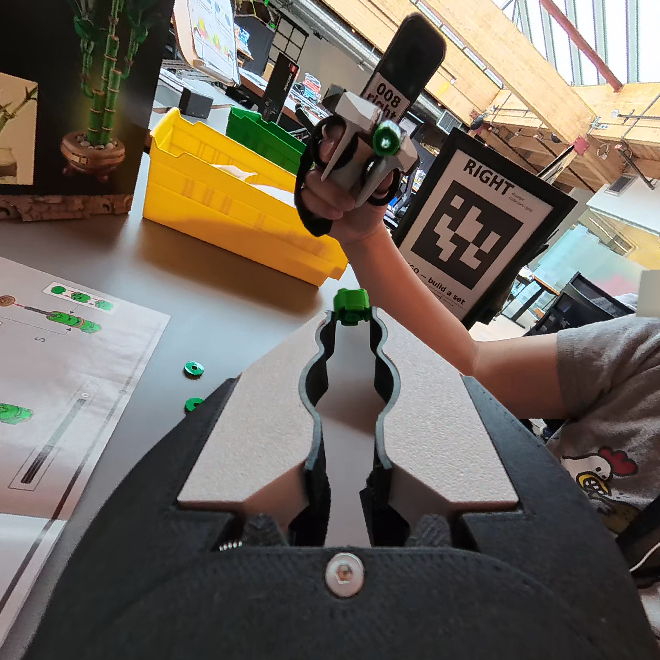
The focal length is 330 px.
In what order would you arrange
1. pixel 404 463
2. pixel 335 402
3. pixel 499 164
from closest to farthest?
pixel 404 463 → pixel 335 402 → pixel 499 164

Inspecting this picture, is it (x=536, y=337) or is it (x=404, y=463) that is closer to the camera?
(x=404, y=463)

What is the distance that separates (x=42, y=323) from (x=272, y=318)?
8.51 inches

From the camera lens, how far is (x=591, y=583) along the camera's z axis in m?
0.048

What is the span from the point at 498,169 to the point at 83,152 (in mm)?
590

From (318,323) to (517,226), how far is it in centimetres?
61.4

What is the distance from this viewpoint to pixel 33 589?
0.157 metres

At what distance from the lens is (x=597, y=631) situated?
4.3 cm

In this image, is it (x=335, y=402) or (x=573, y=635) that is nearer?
(x=573, y=635)

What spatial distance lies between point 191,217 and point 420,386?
1.487 ft

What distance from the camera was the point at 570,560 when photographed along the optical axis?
0.051 meters

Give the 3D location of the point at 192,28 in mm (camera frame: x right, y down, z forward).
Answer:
(-389, -879, 1042)

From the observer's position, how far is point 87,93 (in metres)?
0.323

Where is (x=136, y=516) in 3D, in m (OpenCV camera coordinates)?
(-0.035, 0.035, 0.064)

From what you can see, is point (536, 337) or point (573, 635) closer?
point (573, 635)

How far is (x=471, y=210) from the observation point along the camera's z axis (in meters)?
0.615

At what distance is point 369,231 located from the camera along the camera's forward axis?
36.5 cm

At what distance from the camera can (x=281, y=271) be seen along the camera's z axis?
0.535m

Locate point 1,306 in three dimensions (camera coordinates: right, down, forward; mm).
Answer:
(-232, -17, 260)

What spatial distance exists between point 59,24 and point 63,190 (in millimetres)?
134

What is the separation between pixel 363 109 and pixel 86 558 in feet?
0.795

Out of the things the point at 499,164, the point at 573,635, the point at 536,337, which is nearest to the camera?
the point at 573,635

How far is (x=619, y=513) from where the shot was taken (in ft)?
0.955
